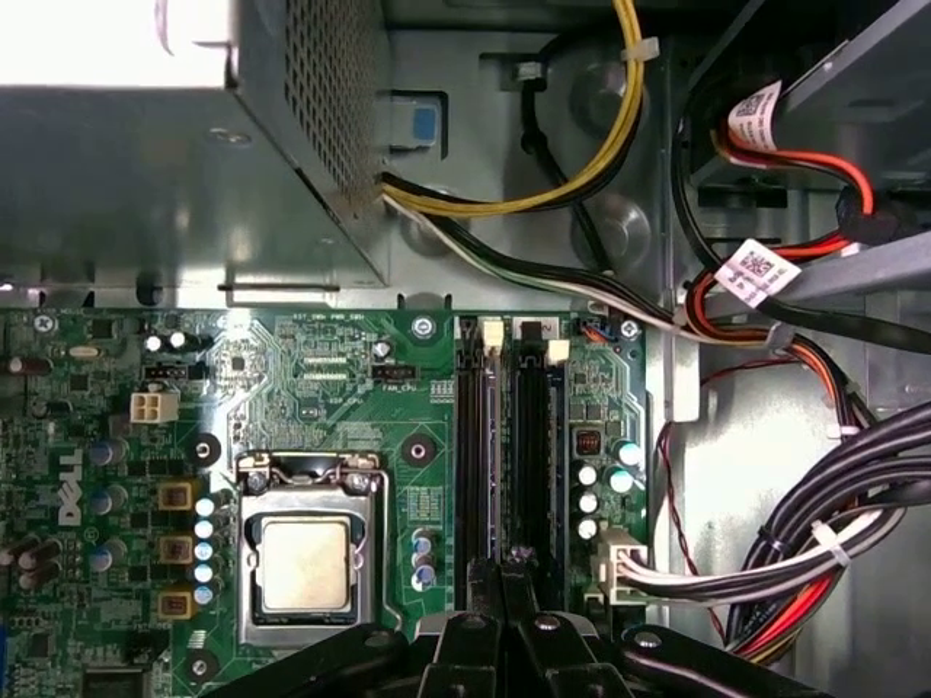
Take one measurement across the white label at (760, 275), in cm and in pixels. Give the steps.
Physical size ≈ 1.3 cm
Opposite edges: (736, 253), (776, 291)
Size in pixels = sqrt((776 - 736)^2 + (291 - 253)^2) = 55 px
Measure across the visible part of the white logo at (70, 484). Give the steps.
Physical size ≈ 2.5 cm
Opposite edges: (69, 525), (71, 454)
Size in pixels = sqrt((71 - 69)^2 + (525 - 454)^2) = 71 px
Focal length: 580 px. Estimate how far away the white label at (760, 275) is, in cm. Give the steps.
Depth = focal length * physical size / size in pixels = 580 * 1.3 / 55 = 13.7 cm
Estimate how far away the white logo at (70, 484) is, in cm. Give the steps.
Depth = focal length * physical size / size in pixels = 580 * 2.5 / 71 = 20.4 cm
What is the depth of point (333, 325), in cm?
20.4
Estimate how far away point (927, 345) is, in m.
0.139
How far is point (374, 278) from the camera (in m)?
0.191
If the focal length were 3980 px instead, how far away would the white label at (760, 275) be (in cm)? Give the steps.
Depth = focal length * physical size / size in pixels = 3980 * 1.3 / 55 = 94.1 cm
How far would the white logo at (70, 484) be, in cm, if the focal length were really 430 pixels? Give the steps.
Depth = focal length * physical size / size in pixels = 430 * 2.5 / 71 = 15.1 cm
